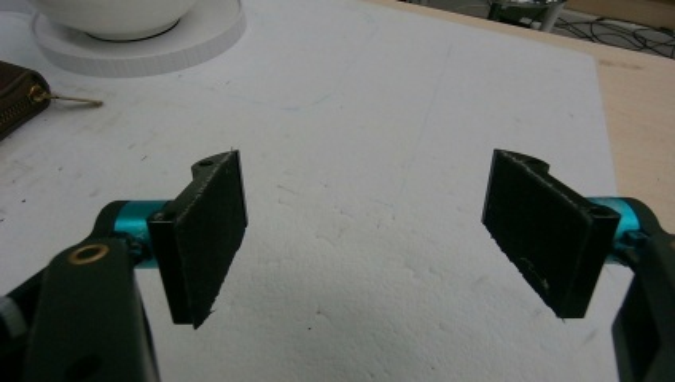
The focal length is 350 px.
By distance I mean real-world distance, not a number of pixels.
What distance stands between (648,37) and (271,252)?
248.0 centimetres

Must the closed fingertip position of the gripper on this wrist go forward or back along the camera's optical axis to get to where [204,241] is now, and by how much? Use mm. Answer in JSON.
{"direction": "back", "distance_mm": 29}

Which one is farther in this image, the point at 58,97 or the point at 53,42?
the point at 53,42

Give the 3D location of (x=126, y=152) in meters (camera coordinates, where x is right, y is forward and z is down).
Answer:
(-0.125, 0.205, -0.023)

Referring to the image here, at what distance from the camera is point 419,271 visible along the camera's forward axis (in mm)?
163

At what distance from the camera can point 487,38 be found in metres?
0.32

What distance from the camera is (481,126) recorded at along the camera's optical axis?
0.24m

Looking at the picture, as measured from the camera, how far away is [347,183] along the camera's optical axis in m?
0.20

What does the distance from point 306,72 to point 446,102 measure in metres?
0.11

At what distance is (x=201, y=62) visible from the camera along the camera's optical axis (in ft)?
0.89

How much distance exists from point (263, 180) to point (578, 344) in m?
0.17

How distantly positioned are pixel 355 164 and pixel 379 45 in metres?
0.15

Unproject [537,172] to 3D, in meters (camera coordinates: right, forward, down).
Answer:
(0.053, 0.091, -0.005)

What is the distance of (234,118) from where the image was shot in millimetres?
230

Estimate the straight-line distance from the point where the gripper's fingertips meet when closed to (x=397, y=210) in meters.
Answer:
0.08

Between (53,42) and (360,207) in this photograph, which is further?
(53,42)

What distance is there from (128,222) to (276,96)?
0.18 m

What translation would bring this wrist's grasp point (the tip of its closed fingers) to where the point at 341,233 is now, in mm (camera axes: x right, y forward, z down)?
(-7, 62, 15)

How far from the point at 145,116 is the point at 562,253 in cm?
24.0

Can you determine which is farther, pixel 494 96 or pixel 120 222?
pixel 494 96

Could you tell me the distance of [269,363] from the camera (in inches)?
5.26

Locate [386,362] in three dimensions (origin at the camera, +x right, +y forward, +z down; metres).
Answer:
(0.019, 0.136, 0.068)

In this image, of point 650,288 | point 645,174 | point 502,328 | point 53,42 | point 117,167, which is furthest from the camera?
point 53,42

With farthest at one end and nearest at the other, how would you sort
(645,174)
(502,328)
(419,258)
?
(645,174) > (419,258) > (502,328)

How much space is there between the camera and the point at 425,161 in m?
0.21

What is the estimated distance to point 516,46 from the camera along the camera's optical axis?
0.32 meters

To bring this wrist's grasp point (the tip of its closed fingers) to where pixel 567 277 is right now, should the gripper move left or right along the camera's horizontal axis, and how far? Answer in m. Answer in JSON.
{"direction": "right", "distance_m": 0.044}
